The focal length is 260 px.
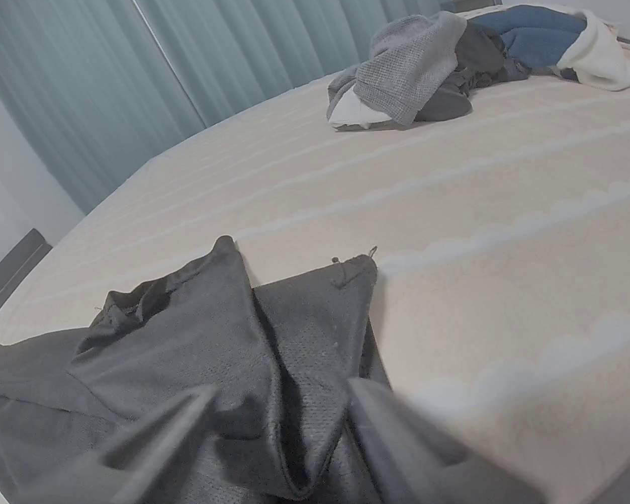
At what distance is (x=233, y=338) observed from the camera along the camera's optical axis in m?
0.135

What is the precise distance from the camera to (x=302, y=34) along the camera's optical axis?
3.796 ft

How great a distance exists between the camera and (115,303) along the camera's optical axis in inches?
6.25

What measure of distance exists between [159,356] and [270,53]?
5.220 feet

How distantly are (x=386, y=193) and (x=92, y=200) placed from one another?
2636 mm

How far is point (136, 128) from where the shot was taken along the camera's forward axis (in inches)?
56.60

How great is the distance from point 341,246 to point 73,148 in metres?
2.459

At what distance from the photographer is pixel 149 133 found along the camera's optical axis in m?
1.473

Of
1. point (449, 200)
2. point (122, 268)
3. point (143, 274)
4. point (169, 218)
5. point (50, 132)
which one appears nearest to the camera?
point (449, 200)

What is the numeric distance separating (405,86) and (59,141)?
2.537m

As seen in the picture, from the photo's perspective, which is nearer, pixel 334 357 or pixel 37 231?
pixel 334 357

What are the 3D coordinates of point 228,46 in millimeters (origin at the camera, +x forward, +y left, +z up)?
(1173, 447, 1155)

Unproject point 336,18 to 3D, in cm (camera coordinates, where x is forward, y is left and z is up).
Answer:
(110.0, -15.3, 122.2)

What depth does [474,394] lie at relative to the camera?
86 millimetres

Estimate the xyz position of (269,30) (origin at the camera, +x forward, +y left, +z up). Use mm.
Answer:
(1131, 204, 1194)

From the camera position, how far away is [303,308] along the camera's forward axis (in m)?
0.141

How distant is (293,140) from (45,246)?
252.2 centimetres

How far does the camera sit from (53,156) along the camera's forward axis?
1465 millimetres

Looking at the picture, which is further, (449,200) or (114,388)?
(449,200)

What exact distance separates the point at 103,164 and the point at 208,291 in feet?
7.346

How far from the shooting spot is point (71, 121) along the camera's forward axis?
131.4 centimetres

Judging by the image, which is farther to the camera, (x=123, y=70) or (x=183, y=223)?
(x=123, y=70)

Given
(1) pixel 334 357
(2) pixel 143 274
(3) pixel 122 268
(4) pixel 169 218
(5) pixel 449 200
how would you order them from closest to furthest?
(1) pixel 334 357 → (5) pixel 449 200 → (2) pixel 143 274 → (3) pixel 122 268 → (4) pixel 169 218
